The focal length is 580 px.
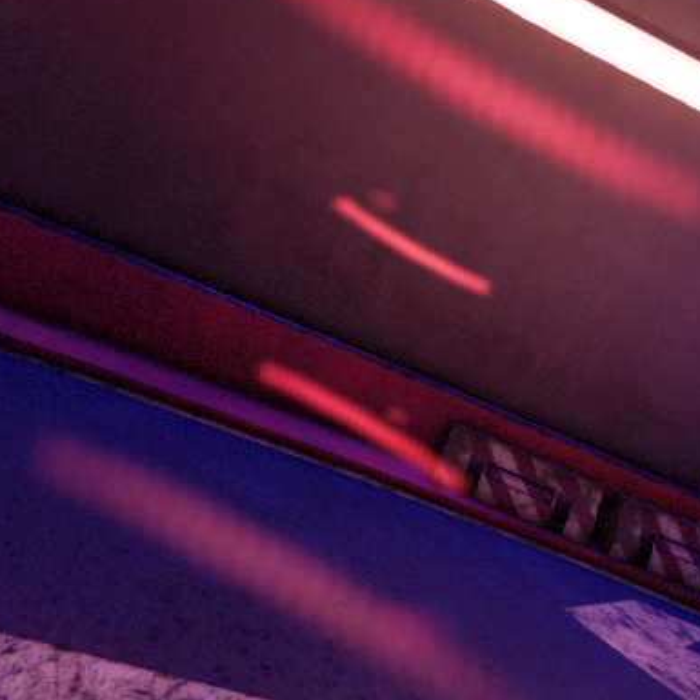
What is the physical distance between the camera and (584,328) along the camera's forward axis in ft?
33.3

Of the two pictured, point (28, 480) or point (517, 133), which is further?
point (517, 133)

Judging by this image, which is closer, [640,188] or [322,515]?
[322,515]

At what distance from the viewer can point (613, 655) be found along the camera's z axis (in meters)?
5.39

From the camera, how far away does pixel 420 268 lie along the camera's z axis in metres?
9.89

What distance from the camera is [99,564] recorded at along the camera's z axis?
365 cm

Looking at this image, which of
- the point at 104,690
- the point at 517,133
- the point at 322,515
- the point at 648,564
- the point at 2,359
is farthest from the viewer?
the point at 517,133

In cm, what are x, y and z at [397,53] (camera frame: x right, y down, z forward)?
(81, -492, 936)

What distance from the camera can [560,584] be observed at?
6.79 m

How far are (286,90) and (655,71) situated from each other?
6719 mm

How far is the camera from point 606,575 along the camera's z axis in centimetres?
798

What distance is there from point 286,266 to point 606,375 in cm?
599

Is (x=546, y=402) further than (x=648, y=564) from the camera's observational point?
Yes

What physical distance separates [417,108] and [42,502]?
26.6ft

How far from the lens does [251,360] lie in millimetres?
9144

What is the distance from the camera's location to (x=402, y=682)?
12.1 ft

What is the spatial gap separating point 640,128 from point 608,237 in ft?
6.62

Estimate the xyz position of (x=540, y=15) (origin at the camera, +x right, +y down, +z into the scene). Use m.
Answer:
(3.43, -5.98, 9.88)

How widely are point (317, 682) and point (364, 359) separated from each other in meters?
6.28

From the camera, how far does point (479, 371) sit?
33.2 feet

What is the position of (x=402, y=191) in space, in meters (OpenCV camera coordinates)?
(0.92, -2.69, 9.68)

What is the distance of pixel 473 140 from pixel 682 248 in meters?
4.28

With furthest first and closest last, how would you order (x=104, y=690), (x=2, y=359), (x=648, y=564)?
(x=648, y=564), (x=2, y=359), (x=104, y=690)
